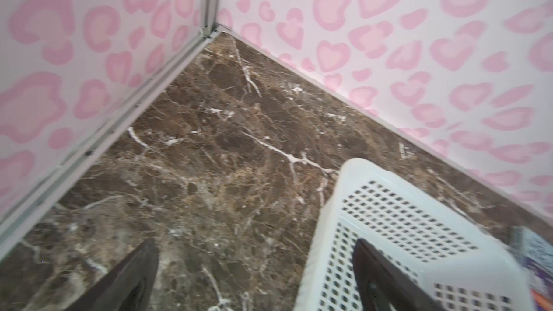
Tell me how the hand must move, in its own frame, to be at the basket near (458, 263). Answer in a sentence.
Measured from the fingertips in the gripper frame, the basket near (458, 263) lies 305 millimetres right, 206 millimetres down and 122 millimetres forward.

